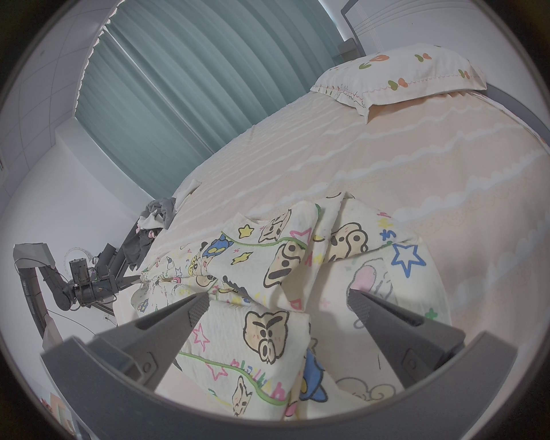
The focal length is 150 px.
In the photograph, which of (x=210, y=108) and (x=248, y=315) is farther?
(x=210, y=108)

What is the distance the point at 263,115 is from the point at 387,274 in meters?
1.53

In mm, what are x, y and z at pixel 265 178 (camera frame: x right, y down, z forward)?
(-19, -85, 292)

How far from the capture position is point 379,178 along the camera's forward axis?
0.456ft

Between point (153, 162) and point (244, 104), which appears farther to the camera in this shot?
point (153, 162)

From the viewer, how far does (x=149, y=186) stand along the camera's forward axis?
1.99m

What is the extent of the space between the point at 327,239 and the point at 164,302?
0.933ft

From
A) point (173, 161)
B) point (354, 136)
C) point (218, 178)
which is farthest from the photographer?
point (173, 161)

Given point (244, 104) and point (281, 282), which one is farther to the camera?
point (244, 104)

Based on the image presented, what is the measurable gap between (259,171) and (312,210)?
24.2 centimetres

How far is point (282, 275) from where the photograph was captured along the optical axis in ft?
0.31

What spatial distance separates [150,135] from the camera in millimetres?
1338

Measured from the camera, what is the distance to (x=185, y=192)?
0.65m

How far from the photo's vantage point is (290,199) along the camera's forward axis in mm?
204

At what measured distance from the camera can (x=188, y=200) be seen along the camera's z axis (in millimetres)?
611

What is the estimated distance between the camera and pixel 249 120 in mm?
1254

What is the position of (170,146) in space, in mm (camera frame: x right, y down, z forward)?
(-1277, -908, 1465)

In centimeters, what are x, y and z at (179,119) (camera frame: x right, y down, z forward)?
(-102.2, -107.9, 122.4)

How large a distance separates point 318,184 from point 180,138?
1885 millimetres

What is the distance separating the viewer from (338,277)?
11.0 cm

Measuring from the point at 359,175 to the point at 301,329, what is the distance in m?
0.17

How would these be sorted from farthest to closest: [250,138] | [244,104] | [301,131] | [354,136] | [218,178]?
[244,104] → [250,138] → [218,178] → [301,131] → [354,136]

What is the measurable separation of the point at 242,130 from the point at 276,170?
4.470 ft
